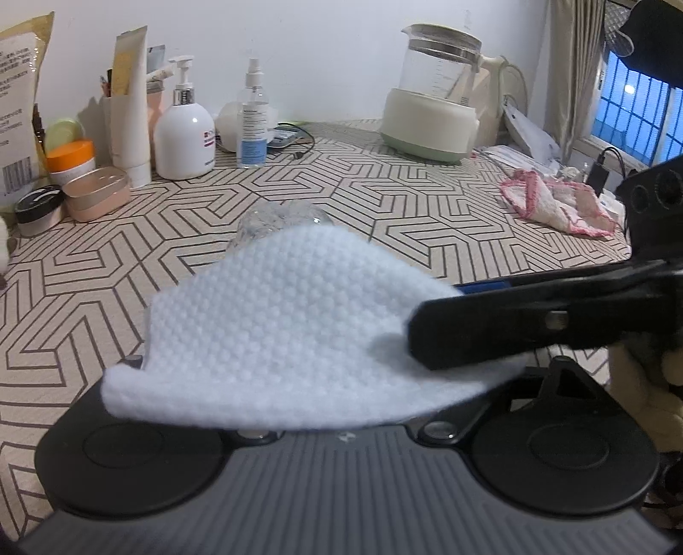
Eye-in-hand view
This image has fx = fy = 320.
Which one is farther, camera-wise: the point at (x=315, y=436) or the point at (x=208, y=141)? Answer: point at (x=208, y=141)
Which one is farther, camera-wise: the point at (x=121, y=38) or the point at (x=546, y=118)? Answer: point at (x=546, y=118)
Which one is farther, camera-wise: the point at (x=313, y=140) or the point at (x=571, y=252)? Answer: point at (x=313, y=140)
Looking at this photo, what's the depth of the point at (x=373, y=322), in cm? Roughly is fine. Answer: 9
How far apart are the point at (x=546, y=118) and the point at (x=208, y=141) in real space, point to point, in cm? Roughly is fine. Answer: 295
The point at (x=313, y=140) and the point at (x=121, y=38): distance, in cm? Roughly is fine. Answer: 33
